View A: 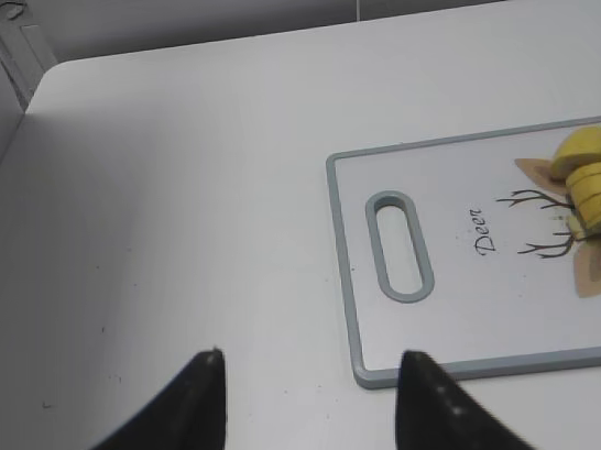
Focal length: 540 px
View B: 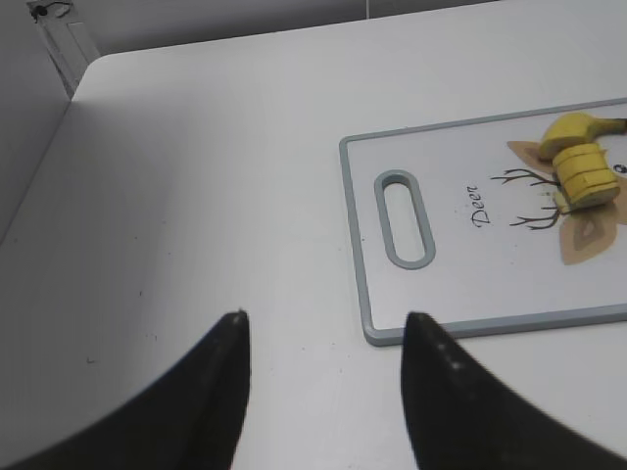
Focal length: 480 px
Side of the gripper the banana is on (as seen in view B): right
